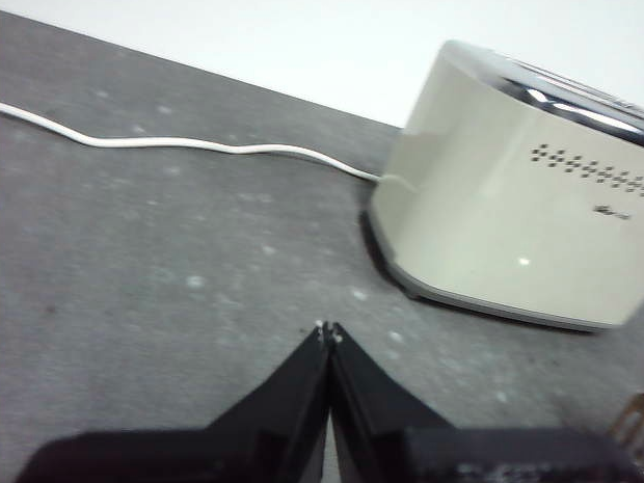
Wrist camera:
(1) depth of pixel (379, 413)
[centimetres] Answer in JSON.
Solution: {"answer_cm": 8.3}
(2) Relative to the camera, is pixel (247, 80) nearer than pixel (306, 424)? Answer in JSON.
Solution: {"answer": false}
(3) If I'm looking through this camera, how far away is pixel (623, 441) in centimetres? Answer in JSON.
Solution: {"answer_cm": 32.7}
